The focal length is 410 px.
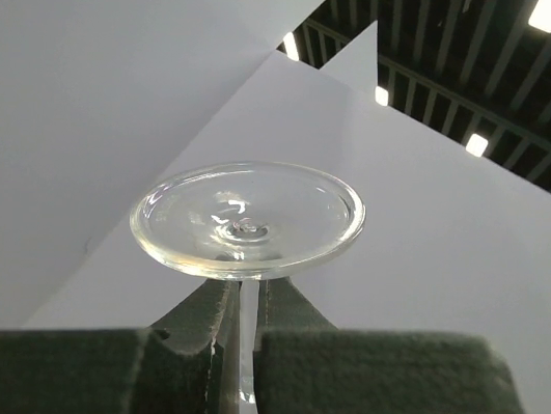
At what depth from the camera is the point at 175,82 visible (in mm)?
665

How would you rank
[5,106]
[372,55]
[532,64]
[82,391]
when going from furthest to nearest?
[532,64] → [372,55] → [5,106] → [82,391]

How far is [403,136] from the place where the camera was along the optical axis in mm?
661

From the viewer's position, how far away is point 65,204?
2.133 feet

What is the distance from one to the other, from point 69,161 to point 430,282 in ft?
1.834

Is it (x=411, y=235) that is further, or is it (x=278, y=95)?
(x=278, y=95)

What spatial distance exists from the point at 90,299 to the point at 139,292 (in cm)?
10.1

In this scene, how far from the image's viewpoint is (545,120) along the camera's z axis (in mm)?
2075

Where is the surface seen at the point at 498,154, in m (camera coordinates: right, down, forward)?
(1.397, -0.331, 2.535)

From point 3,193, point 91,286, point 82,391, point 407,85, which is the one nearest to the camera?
point 82,391

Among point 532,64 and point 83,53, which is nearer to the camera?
point 83,53

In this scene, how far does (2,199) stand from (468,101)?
2318 millimetres

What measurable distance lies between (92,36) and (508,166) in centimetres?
265.6

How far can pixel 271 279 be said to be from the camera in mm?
114

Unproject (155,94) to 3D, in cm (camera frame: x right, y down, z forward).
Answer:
(-19.3, -17.9, 64.8)

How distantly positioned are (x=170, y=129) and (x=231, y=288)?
0.663m

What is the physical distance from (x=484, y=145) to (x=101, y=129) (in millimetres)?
2514

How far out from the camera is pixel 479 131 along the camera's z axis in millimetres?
2477

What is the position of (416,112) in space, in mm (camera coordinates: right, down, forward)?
(968, -648, 2786)

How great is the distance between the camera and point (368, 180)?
0.652 meters

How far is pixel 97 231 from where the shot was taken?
29.25 inches

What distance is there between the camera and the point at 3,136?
0.507 m

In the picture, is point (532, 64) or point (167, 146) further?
point (532, 64)
